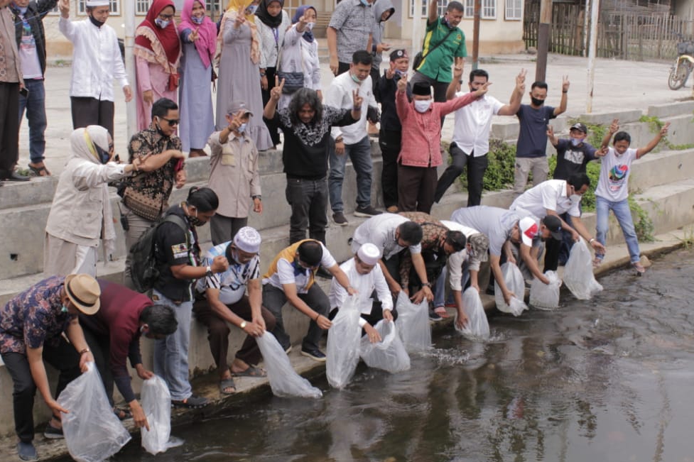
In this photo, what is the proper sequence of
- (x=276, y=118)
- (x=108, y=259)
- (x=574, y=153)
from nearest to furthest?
(x=108, y=259), (x=276, y=118), (x=574, y=153)

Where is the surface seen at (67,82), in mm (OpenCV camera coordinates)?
(-4625, -2453, 14565)

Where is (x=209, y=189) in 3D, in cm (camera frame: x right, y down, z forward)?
(-99, -30, 640)

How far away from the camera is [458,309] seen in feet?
27.9

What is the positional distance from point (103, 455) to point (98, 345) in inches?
28.6

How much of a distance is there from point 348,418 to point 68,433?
2.11 m

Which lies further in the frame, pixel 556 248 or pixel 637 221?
pixel 637 221

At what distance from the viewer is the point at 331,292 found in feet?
25.1

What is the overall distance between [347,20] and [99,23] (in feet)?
9.58

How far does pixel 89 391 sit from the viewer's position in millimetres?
5749

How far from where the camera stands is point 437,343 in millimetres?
8432

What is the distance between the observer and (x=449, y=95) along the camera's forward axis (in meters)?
9.69

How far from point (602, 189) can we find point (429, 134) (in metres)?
2.92

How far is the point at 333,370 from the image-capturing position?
7291mm

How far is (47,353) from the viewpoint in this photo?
5900 mm

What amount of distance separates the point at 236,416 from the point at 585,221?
5991mm

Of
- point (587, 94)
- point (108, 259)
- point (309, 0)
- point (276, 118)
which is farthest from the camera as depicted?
point (309, 0)

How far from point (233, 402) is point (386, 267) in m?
2.02

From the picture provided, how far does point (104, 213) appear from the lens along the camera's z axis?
634cm

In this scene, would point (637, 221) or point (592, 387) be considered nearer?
point (592, 387)

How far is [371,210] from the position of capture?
9296 mm

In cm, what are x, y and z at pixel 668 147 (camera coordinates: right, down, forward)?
(500, -130, 1398)

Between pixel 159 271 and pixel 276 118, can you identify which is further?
pixel 276 118
